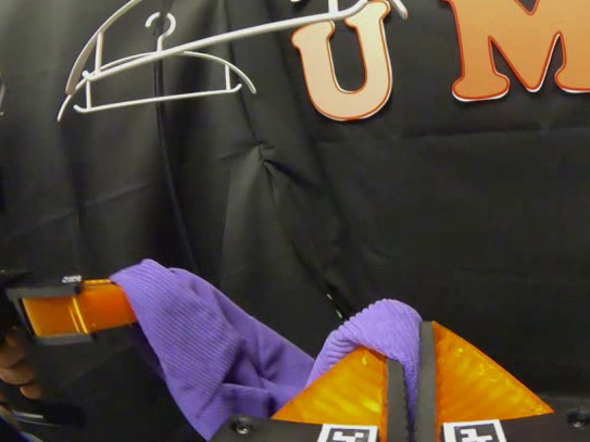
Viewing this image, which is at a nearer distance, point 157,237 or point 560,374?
point 560,374

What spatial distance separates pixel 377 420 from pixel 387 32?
85.1 cm

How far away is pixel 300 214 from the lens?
116.8 centimetres

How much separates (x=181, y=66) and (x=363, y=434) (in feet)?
3.798

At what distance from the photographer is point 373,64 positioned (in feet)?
2.449

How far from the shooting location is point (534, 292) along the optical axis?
2.281 ft

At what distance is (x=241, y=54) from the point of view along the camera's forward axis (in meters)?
1.083

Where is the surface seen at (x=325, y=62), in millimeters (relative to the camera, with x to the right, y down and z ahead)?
(59, -477, 843)

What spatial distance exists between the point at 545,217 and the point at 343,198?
57.0cm

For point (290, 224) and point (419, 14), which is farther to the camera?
point (290, 224)

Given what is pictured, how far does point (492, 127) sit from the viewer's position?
61.8 centimetres

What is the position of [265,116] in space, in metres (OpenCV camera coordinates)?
(-0.109, -0.377, 1.095)

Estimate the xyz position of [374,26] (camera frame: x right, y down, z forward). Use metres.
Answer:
(0.161, -0.529, 0.702)

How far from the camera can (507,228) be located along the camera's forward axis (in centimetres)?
68.5

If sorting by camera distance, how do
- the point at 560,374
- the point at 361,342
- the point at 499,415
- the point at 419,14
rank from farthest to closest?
the point at 560,374, the point at 419,14, the point at 361,342, the point at 499,415

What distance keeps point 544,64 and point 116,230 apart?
128.1cm

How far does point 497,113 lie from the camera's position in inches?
23.62

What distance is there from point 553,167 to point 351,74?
556 millimetres

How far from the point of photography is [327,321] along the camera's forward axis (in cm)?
122.9

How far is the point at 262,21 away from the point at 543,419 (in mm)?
1214

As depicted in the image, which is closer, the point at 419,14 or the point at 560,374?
the point at 419,14

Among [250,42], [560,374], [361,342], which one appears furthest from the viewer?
[250,42]

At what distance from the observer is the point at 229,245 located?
109.1 centimetres
